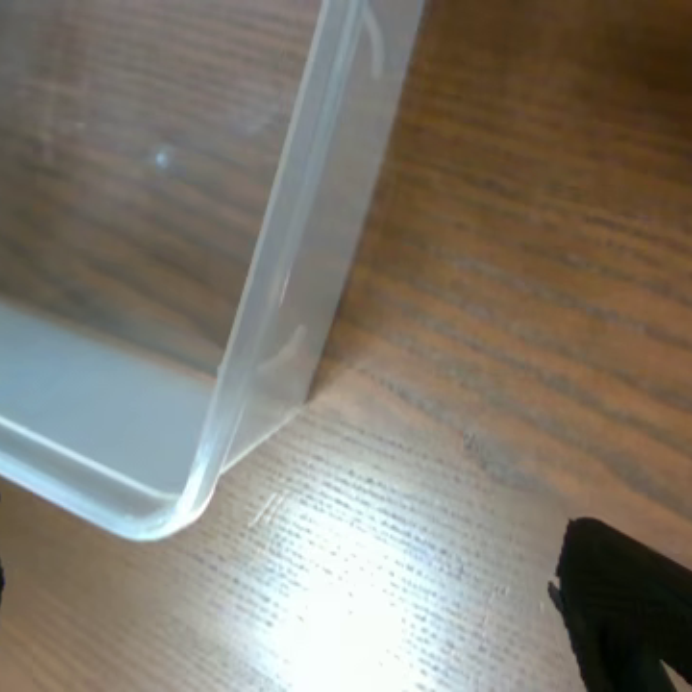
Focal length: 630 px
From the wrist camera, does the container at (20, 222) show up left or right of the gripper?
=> left
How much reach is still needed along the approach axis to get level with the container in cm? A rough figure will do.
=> 21
